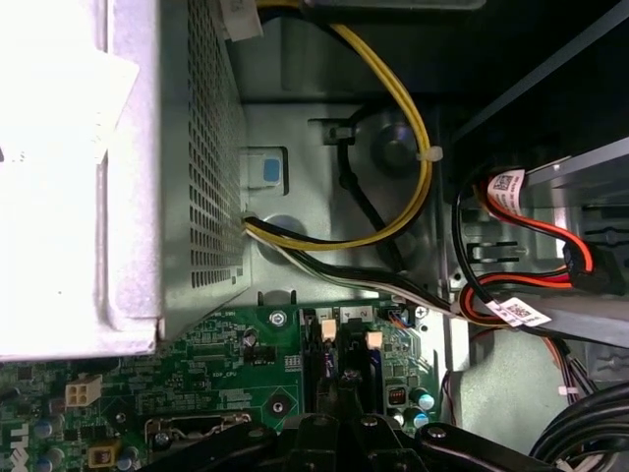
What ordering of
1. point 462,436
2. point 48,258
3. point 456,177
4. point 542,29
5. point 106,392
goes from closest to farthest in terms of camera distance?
1. point 48,258
2. point 462,436
3. point 542,29
4. point 106,392
5. point 456,177

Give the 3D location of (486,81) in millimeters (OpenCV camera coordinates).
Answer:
(83, -77, 185)

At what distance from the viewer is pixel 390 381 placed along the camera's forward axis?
19.5 centimetres

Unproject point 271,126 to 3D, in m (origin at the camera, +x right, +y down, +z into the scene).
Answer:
(-0.023, -0.063, 0.212)

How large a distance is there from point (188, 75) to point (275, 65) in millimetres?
105

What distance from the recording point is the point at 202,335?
0.192m

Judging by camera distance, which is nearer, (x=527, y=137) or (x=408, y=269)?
(x=527, y=137)

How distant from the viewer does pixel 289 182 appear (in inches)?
8.29

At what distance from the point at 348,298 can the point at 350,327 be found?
1.9 cm

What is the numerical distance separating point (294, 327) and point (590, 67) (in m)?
0.155

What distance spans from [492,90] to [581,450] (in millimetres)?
167

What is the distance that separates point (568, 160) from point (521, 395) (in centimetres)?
15.0

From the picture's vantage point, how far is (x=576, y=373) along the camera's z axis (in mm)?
168

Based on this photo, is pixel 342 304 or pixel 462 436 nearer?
pixel 462 436

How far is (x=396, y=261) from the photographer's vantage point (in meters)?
0.208

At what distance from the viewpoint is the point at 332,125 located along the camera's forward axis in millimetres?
214

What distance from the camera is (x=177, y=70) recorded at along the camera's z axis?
0.221 ft

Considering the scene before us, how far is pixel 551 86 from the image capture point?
13.2cm

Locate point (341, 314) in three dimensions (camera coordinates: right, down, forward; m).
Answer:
(0.014, 0.037, 0.196)

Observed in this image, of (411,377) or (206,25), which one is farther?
(411,377)

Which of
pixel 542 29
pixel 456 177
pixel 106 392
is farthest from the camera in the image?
pixel 456 177

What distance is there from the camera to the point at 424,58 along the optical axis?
6.38 inches

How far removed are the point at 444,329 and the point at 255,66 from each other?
0.533 feet
